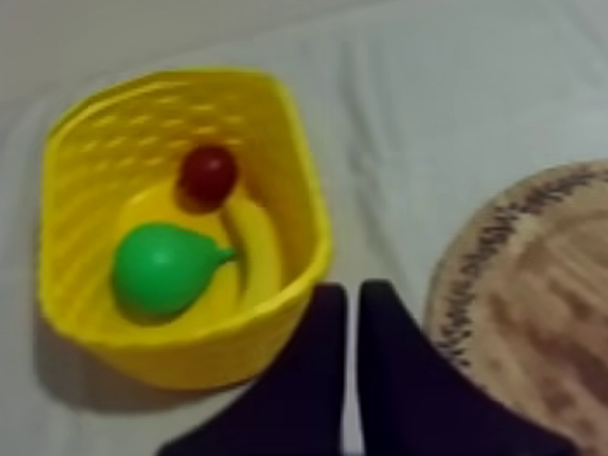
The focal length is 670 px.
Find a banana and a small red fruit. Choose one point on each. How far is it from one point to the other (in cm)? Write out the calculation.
Banana: pixel (259, 235), depth ≈ 50.7 cm
Small red fruit: pixel (209, 171), depth ≈ 52.7 cm
Offset in the image plane ≈ 6.4 cm
Depth offset = 52.7 − 50.7 = 2.0 cm
Distance = √(offset in the image plane² + depth offset²) = √(6.4² + 2.0²) = 6.7 cm
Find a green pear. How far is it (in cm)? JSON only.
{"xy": [164, 268], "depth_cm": 44.7}
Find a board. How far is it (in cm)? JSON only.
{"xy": [570, 289], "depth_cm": 47.7}
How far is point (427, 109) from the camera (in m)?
0.63
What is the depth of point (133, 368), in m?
0.40
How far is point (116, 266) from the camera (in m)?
0.46
